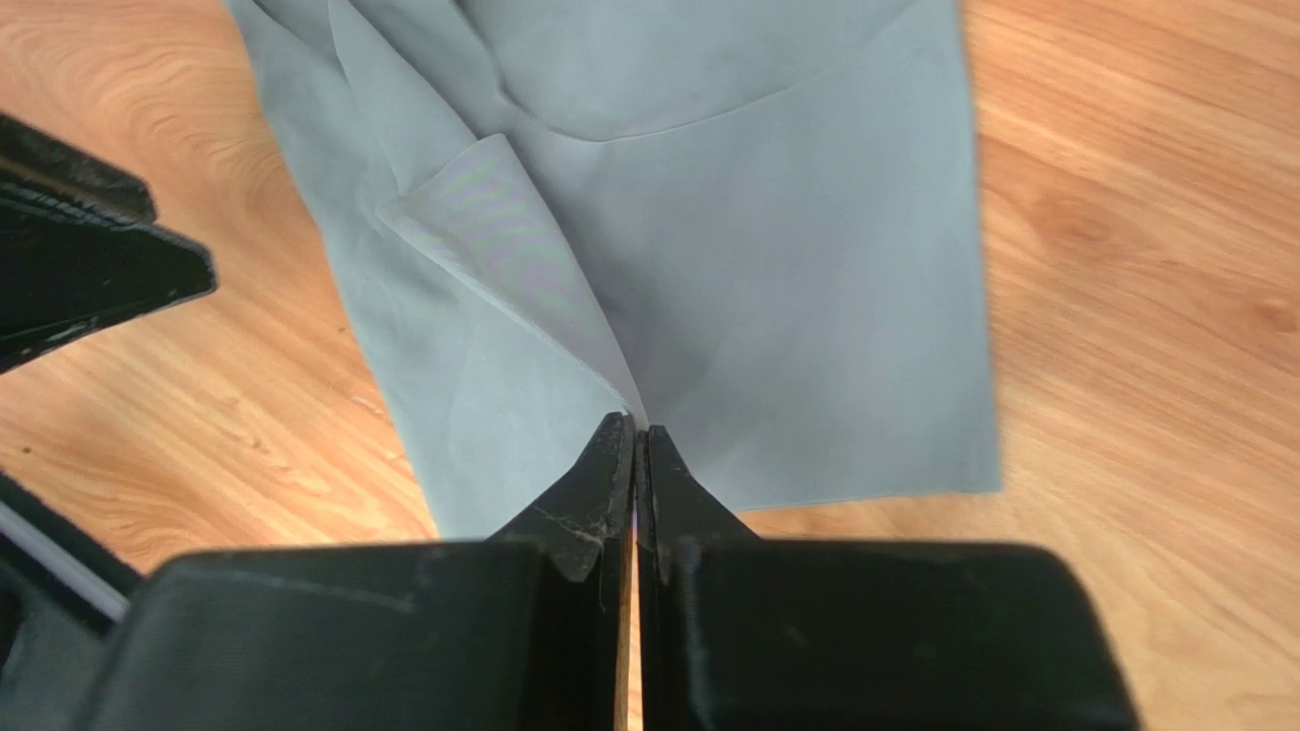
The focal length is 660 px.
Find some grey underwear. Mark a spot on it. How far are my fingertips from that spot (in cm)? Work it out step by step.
Where the fingertips would meet: pixel (638, 438), depth ≈ 14.9 cm
Grey underwear: pixel (763, 304), depth ≈ 18.5 cm
Forward = object depth − fingertip depth = 18.5 − 14.9 = 3.6 cm
Right of the fingertips ≈ 3.5 cm
Down from the fingertips ≈ -3.4 cm
Distance = √(forward² + right² + down²) = √(3.6² + 3.5² + (-3.4)²) = 6.1 cm
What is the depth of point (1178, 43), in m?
0.15
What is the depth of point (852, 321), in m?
0.18
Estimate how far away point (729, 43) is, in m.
0.18
